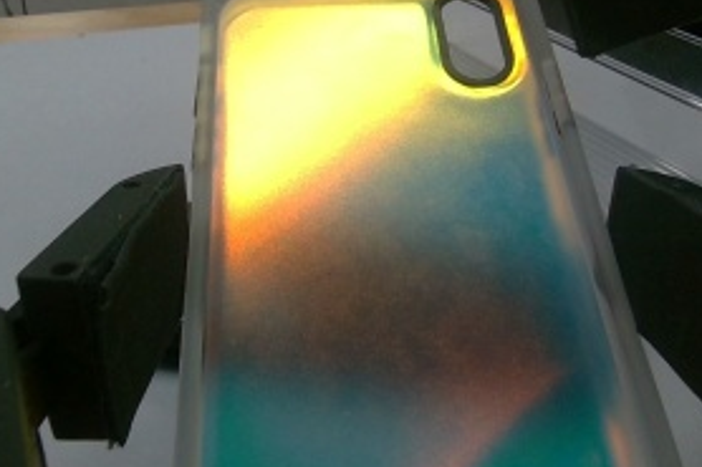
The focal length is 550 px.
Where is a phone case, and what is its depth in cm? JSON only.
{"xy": [412, 362], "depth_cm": 7.8}
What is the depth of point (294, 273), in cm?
8.4
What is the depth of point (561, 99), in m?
0.10
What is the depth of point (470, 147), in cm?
9.3
